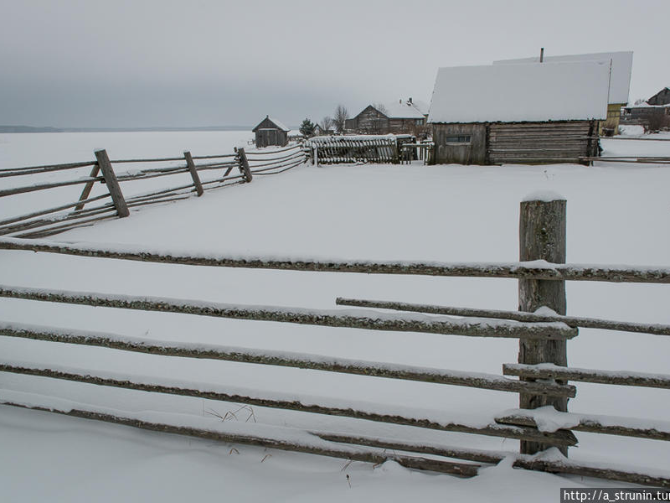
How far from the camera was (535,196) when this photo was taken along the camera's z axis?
2.05 meters

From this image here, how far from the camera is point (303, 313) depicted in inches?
91.5

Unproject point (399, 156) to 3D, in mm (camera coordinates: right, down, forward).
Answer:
(3007, -4452, 19916)

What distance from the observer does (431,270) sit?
6.88ft

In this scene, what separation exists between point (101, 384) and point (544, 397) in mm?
2532

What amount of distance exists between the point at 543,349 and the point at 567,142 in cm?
1768

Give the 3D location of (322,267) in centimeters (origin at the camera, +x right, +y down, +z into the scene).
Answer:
(-7, 8, 220)

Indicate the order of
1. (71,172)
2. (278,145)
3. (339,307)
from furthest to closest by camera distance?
(278,145) → (71,172) → (339,307)

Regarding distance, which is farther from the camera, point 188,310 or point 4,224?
point 4,224

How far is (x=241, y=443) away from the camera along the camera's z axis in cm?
247

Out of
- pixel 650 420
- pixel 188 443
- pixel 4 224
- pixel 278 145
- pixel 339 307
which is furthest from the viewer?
pixel 278 145

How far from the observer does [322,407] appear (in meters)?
2.35

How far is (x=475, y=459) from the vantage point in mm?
2219

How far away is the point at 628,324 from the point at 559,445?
824mm

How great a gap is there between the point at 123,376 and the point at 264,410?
0.93m

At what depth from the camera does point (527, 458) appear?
2.17 metres

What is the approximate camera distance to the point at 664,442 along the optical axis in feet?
8.84

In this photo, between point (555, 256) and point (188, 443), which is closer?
point (555, 256)

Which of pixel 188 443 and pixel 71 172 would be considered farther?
pixel 71 172

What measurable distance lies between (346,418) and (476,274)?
1.30 meters

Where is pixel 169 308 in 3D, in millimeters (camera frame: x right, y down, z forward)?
(-955, 327, 2474)

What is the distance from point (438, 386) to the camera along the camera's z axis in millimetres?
3296

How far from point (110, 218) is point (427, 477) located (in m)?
8.70
